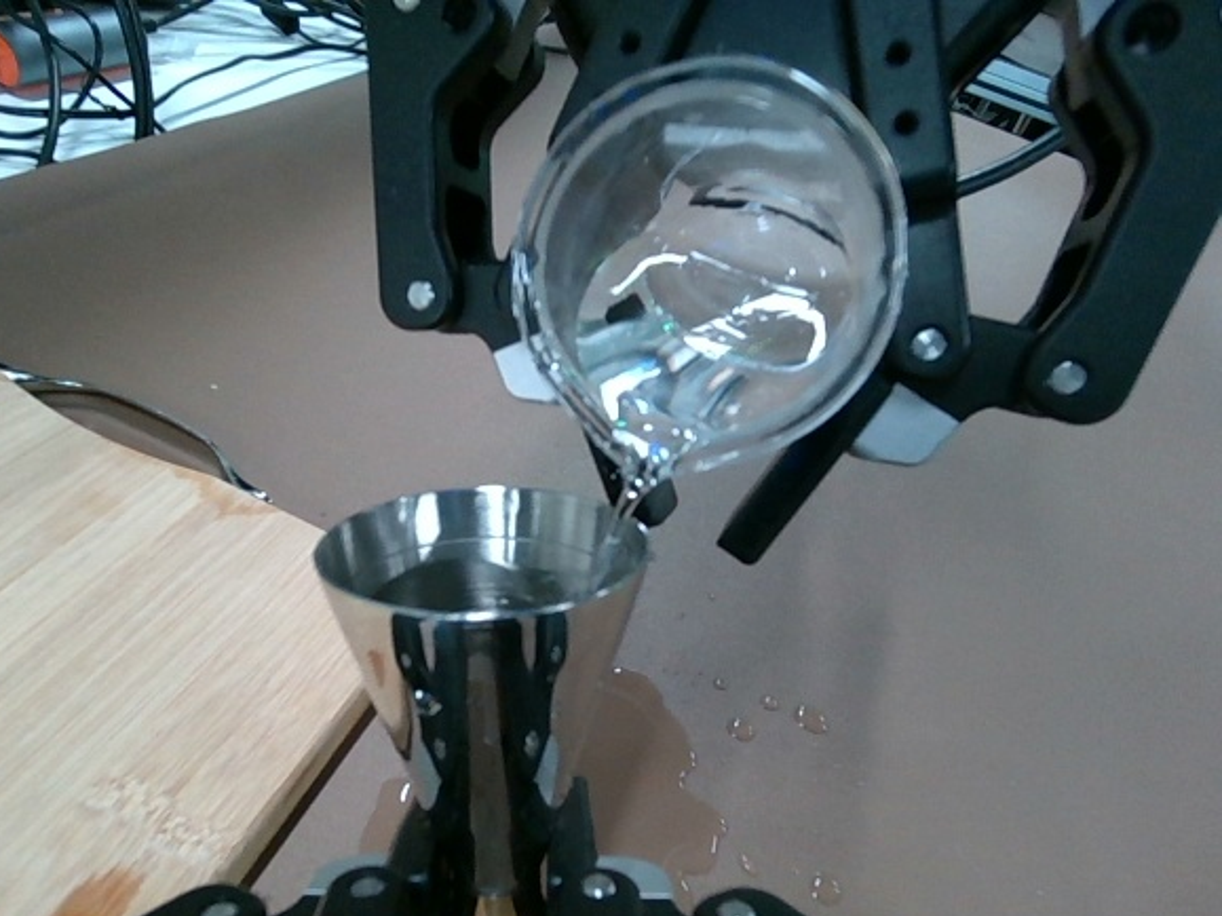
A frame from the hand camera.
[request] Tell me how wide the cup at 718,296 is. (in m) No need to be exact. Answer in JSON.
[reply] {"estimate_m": 0.06}
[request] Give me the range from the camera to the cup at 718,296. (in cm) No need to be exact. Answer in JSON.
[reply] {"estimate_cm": 13}
